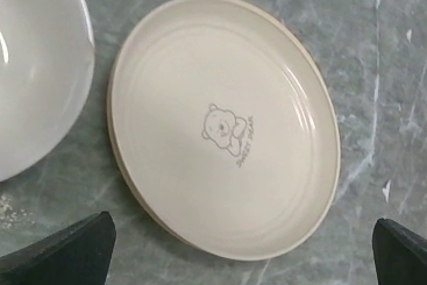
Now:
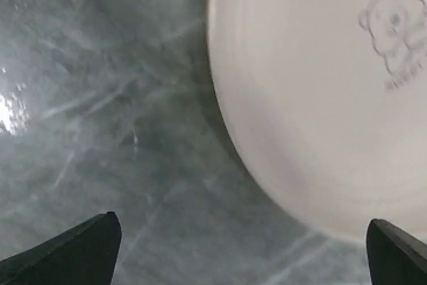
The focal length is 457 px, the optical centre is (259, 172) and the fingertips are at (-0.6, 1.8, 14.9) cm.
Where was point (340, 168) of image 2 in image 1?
[238, 223]
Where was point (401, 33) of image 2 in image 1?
[229, 132]
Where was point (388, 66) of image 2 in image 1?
[231, 153]
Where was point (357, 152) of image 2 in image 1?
[243, 209]
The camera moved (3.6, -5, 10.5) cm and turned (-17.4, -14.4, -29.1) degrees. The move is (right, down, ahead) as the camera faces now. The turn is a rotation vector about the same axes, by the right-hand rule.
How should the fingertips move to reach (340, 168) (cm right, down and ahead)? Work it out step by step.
Match in image 1: (238, 223)
Lens distortion: small
Without the rotation = (238, 223) rotated by (17.4, 14.4, 29.1) degrees = (363, 100)
Shift in y = 100 - 168 = -68 px
Pixels from centre = 100 - 172 = -72 px
Depth = (focal length * move down - pixels from centre * move ahead) / shift = (457 * (-5) - (-72) * 10.5) / (-68) = (-2285 - (-756)) / (-68) = -1529 / (-68) = 22.5 cm
Right of the camera = (x - centre x) * depth / focal length = (340 - 259) * 22.5 / 457 = 4.0 cm
Down from the camera = (y - centre y) * depth / focal length = (168 - 172) * 22.5 / 457 = -0.2 cm
From the fingertips = (right, down, depth) - fingertips = (4.0, -0.2, 22.5) - (-0.6, 1.8, 14.9) = (4.6, -2.0, 7.6) cm
Is that point where the fingertips would close? no
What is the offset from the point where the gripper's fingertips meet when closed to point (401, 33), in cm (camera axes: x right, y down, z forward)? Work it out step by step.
Match in image 1: (229, 132)
Lens distortion: small
Without the rotation = (229, 132) rotated by (17.4, 14.4, 29.1) degrees = (406, 7)
Shift in y = 7 - 33 = -26 px
Pixels from centre = 7 - 172 = -165 px
Depth = (focal length * move down - pixels from centre * move ahead) / shift = (457 * (-5) - (-165) * 10.5) / (-26) = (-2285 - (-1732.5)) / (-26) = -552.5 / (-26) = 21.2 cm
Right of the camera = (x - centre x) * depth / focal length = (401 - 259) * 21.2 / 457 = 6.6 cm
Down from the camera = (y - centre y) * depth / focal length = (33 - 172) * 21.2 / 457 = -6.4 cm
From the fingertips = (right, down, depth) - fingertips = (6.6, -6.4, 21.2) - (-0.6, 1.8, 14.9) = (7.2, -8.2, 6.3) cm
Is that point where the fingertips would close? no
